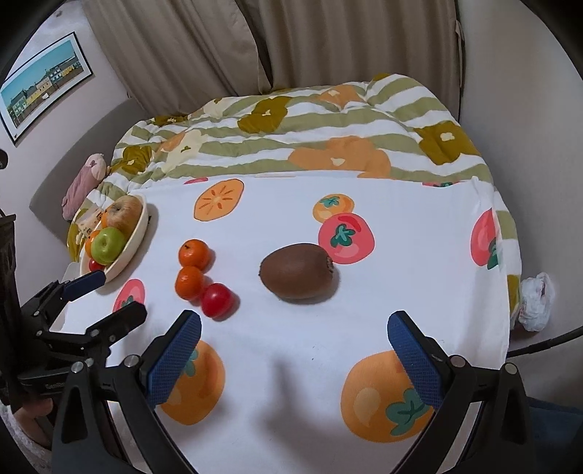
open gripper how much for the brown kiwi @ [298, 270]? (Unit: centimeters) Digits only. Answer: 6.5
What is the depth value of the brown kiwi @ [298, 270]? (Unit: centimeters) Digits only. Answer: 18.2
